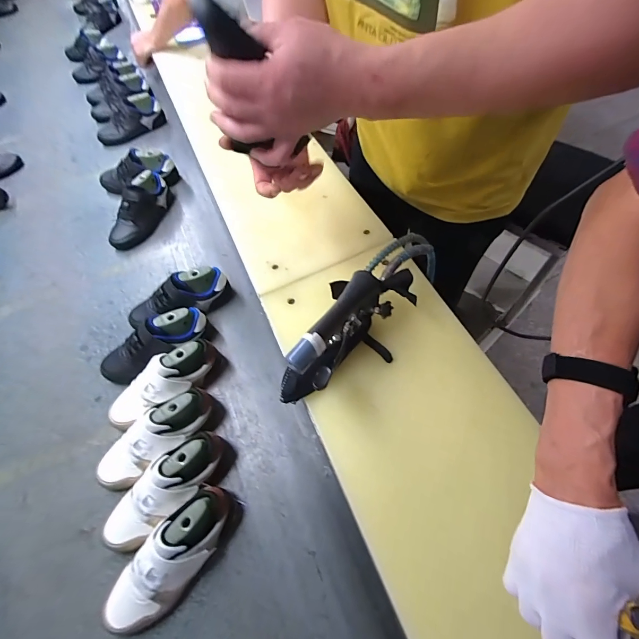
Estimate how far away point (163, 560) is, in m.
0.383
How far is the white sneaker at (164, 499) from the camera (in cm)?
45.1
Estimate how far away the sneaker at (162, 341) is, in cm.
55.8
